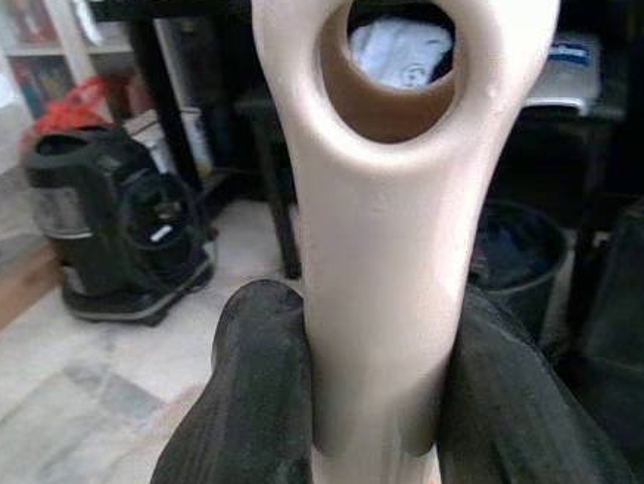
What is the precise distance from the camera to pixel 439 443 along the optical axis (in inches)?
3.40

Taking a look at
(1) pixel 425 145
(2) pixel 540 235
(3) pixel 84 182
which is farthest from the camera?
(3) pixel 84 182

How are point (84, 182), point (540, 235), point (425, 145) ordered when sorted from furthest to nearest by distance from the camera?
point (84, 182) > point (540, 235) > point (425, 145)

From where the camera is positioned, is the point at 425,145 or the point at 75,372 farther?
the point at 75,372

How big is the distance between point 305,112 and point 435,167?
0.57 inches

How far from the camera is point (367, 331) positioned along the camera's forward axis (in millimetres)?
72

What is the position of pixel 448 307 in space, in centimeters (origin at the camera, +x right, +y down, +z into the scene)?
(1.5, 0.8, 7.2)

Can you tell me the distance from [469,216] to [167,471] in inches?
1.71

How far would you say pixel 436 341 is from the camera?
74 millimetres

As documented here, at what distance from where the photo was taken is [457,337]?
0.079m

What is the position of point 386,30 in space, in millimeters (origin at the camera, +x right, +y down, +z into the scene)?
(111, -361, 1048)

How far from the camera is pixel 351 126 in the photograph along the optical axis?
0.069 metres

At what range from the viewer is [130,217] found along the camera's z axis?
1.187 metres

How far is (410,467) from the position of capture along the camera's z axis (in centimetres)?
8.9

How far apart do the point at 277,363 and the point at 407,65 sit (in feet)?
3.262

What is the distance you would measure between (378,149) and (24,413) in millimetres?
1273

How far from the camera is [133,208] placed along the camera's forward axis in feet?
3.906

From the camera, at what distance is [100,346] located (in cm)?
128.3

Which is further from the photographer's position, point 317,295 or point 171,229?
point 171,229

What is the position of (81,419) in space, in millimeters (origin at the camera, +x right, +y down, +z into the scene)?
(-452, 334, 1108)

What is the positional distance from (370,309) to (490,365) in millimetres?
16

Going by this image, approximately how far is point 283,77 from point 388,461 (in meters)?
0.056
